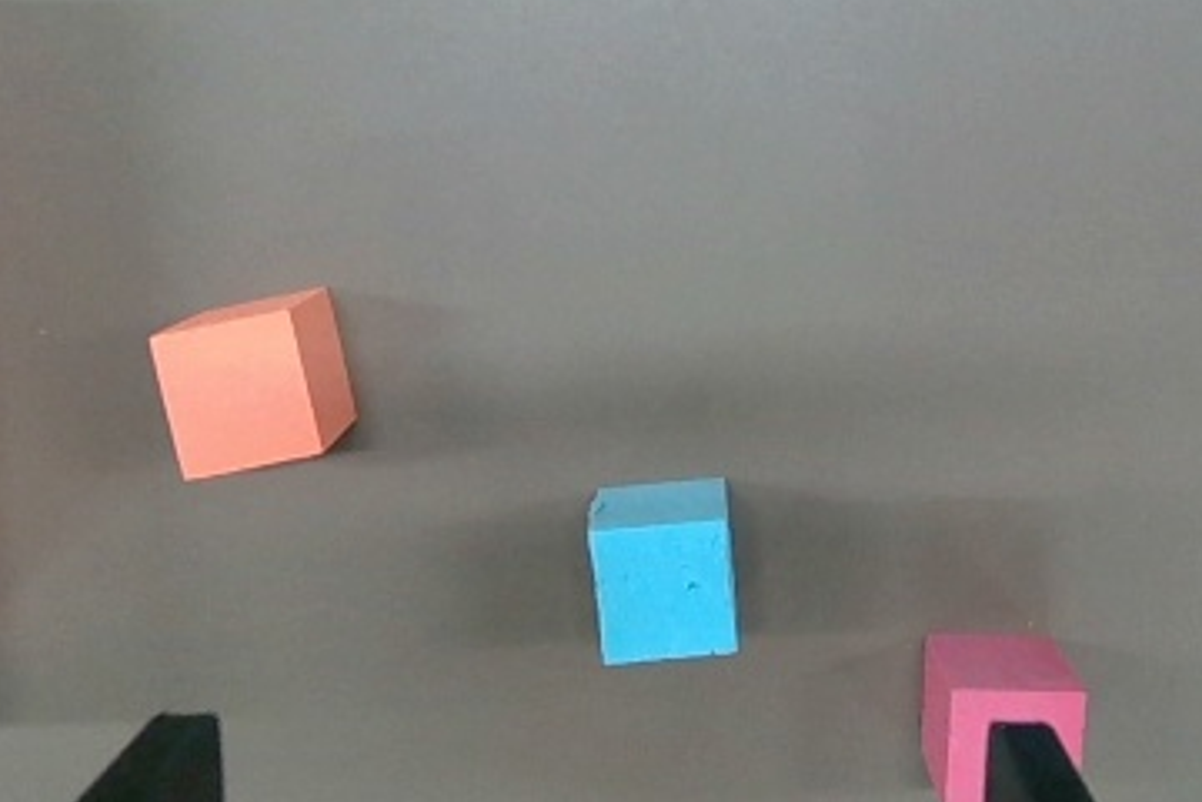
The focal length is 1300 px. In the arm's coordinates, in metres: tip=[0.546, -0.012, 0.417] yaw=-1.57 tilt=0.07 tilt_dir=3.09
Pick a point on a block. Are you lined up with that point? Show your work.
Block: pixel (255, 372)
Where the gripper would land: (672, 256)
Offset right in the picture ≈ -0.170 m
Offset up in the picture ≈ -0.036 m
Picture right, in the arm's axes = (cos(yaw), sin(yaw)) = (cos(-1.57), sin(-1.57)) = (0.001, -1.000)
Picture up, in the arm's axes = (-sin(yaw), cos(yaw)) = (1.000, 0.001)
Move = offset right × picture right + offset up × picture up = -0.170 × (0.001, -1.000) + (-0.036) × (1.000, 0.001) = (-0.036, 0.170) m
Goal = tip + move = (0.546, -0.012) + (-0.036, 0.170) = (0.510, 0.158) m
Distance to move = √((-0.036)² + 0.170²) = 0.174 m
Lined up (within 0.02 m)? 0.174 ≥ 0.02, so no
